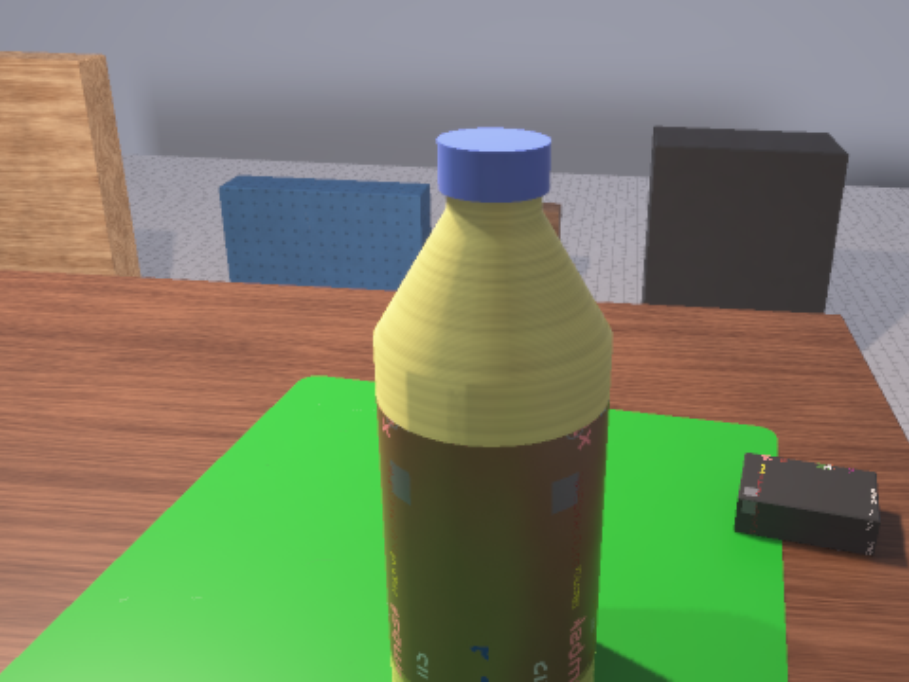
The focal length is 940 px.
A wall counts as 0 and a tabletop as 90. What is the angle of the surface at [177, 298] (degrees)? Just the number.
90
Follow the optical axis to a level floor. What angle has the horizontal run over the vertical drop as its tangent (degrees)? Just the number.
66
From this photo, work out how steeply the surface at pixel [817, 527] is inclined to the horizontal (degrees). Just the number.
90
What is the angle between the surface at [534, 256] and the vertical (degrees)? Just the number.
31
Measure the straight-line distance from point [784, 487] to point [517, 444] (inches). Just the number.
7.4
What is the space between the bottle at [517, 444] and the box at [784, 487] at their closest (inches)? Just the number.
3.7
